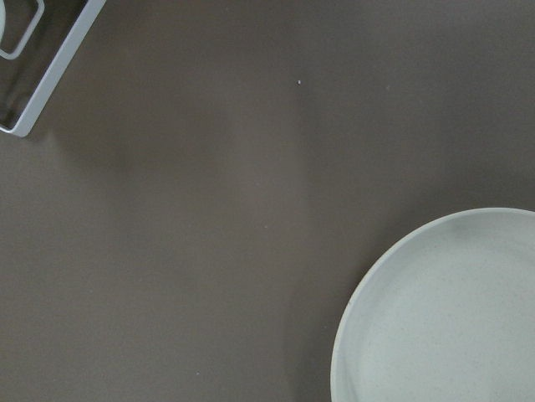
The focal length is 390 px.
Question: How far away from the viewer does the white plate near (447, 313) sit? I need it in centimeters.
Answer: 26 centimetres.

